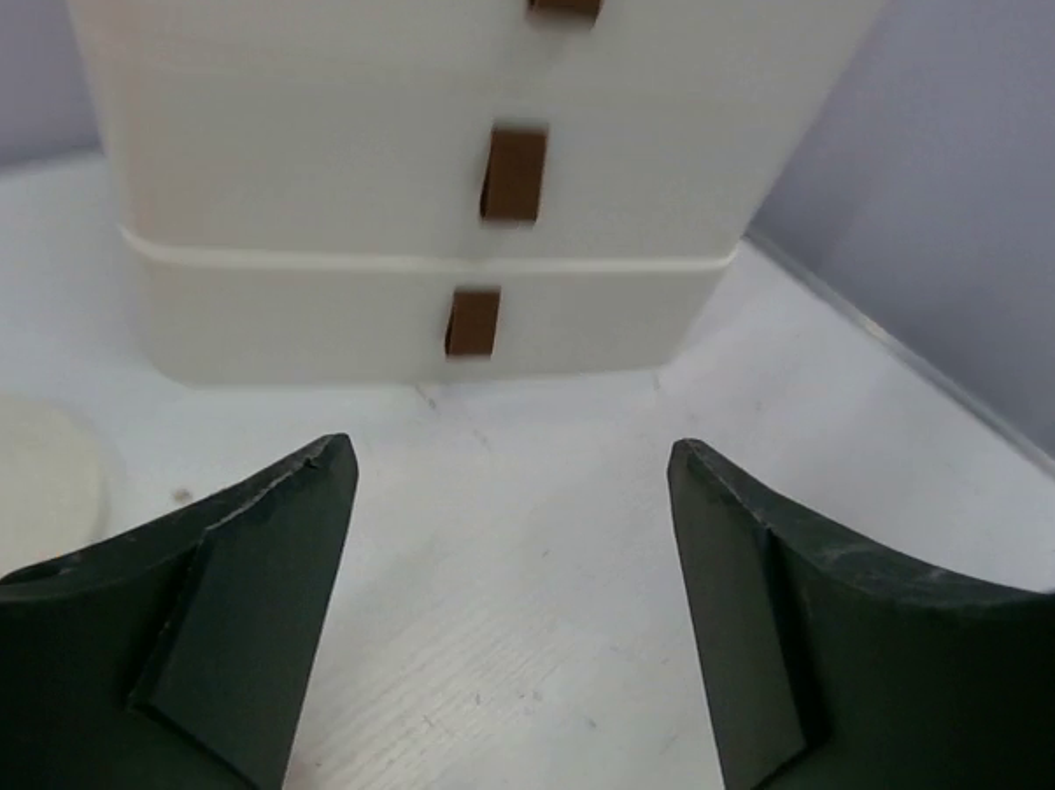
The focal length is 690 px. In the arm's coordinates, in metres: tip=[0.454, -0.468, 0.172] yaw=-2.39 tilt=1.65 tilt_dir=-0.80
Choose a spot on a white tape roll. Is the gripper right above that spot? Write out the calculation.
White tape roll: at (46, 500)
Where the gripper would land: (418, 682)
Gap right in the picture ≈ -0.142 m
Gap up in the picture ≈ 0.045 m
Picture right, in the arm's axes = (cos(yaw), sin(yaw)) = (cos(-2.39), sin(-2.39)) = (-0.731, -0.683)
Picture up, in the arm's axes = (-sin(yaw), cos(yaw)) = (0.683, -0.731)
Move = gap right × picture right + gap up × picture up = -0.142 × (-0.731, -0.683) + 0.045 × (0.683, -0.731) = (0.135, 0.064) m
Goal = tip + move = (0.454, -0.468) + (0.135, 0.064) = (0.589, -0.404) m
Distance to move = √(0.135² + 0.064²) = 0.149 m
Lined up (within 0.02 m)? 0.149 ≥ 0.02, so no
